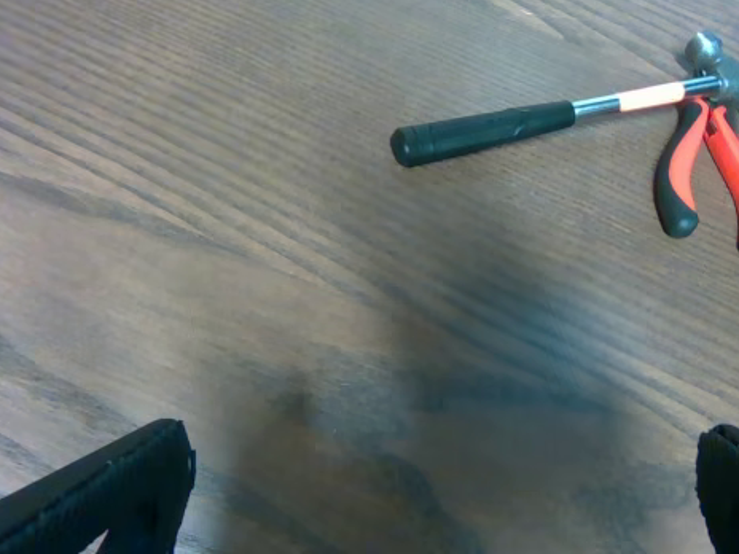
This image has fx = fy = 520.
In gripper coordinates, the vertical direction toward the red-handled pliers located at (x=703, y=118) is up.
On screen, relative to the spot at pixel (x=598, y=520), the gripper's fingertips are higher.
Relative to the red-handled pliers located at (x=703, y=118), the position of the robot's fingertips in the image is lower.
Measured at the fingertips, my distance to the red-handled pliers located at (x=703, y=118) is 22.0 centimeters.
